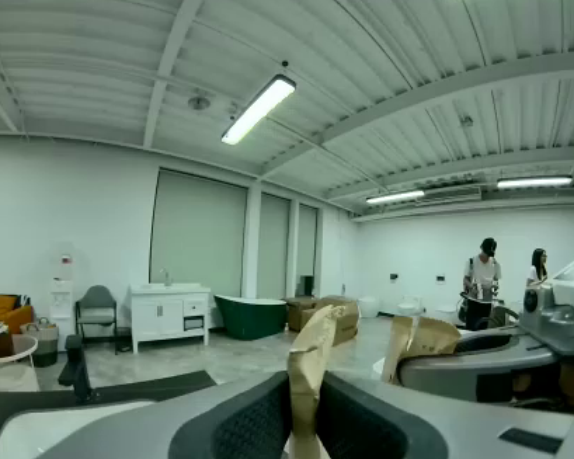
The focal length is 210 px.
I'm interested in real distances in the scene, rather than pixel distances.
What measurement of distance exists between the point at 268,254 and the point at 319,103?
3.017m

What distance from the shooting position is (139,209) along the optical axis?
120.32 inches

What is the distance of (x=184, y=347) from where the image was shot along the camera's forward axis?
2621 millimetres

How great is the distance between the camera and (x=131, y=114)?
2.507 metres

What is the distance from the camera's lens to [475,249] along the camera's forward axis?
12.498 feet

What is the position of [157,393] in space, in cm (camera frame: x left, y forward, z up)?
(43.5, 50.6, -50.7)

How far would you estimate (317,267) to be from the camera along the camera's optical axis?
523.9cm

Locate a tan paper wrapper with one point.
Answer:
(310, 369)

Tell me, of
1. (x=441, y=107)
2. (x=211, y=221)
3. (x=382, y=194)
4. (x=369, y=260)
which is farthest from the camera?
(x=369, y=260)

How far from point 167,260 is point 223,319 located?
4.415ft

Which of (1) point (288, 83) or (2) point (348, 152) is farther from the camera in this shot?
(2) point (348, 152)

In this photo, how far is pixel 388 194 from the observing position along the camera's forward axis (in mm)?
4244

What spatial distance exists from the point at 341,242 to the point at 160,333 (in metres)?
4.762

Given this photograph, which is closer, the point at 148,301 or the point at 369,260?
the point at 148,301

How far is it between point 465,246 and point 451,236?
1.330 feet

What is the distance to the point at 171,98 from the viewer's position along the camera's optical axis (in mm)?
2352

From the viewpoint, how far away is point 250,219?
4249 mm

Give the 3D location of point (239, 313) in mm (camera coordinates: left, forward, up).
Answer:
(758, 3088, -1285)
